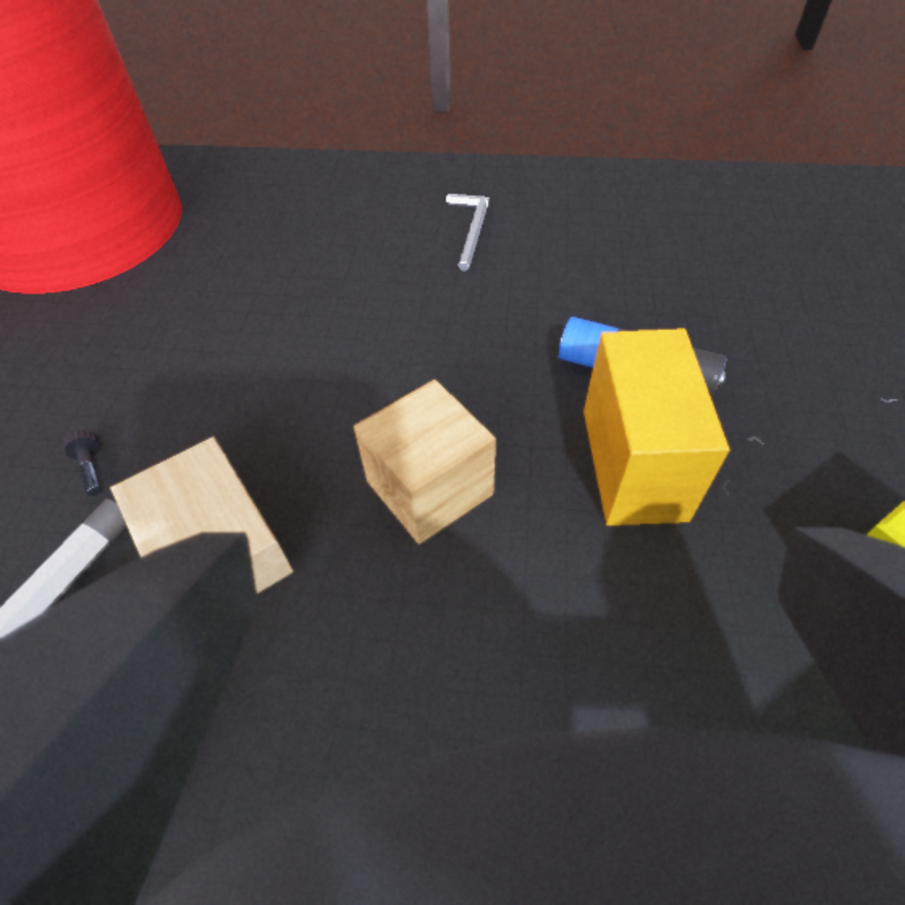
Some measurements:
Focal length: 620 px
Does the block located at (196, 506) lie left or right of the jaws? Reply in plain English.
Easy: left.

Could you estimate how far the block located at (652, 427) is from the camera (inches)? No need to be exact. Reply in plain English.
6 in or so.

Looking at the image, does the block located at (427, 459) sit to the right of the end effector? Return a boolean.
false

